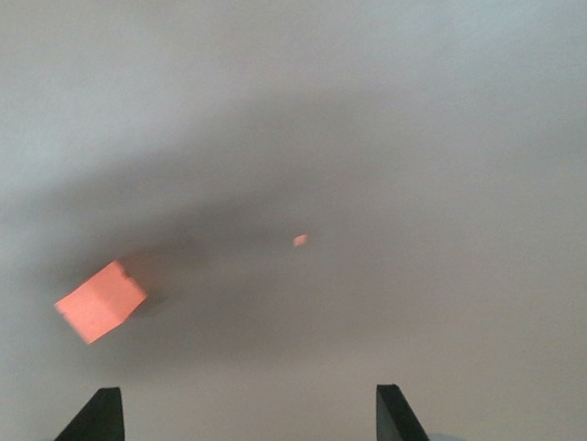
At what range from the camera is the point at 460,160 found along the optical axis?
0.421 m

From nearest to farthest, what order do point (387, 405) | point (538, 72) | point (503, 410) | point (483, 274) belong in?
point (387, 405) → point (538, 72) → point (483, 274) → point (503, 410)

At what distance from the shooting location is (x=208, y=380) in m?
0.563

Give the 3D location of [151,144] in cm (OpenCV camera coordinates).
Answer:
(-15.5, -8.3, 46.9)

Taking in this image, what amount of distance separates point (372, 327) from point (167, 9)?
0.401 m

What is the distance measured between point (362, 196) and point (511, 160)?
14.3 centimetres

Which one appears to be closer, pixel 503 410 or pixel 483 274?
pixel 483 274

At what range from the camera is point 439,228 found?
0.445 metres

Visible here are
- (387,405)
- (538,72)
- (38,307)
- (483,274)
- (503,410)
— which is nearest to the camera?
(387,405)

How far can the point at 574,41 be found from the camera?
14.72 inches

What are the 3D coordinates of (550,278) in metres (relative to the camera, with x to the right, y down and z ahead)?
(0.262, 0.060, 0.443)

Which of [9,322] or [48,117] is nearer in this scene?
[48,117]

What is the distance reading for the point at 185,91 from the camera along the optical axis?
444 mm

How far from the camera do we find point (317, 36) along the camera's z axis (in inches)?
15.97

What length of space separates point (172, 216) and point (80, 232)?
0.417 feet

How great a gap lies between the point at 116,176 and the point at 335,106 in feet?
0.851

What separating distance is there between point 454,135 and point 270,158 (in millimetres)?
181

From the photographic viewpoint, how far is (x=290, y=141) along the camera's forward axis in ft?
1.452

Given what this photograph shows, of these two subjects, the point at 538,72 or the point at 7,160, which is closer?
the point at 538,72

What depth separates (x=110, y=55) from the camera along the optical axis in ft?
1.454

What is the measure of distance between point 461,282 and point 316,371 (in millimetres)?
205

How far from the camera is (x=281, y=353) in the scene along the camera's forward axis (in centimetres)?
52.9

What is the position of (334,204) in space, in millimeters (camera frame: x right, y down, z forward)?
(42, -17, 456)
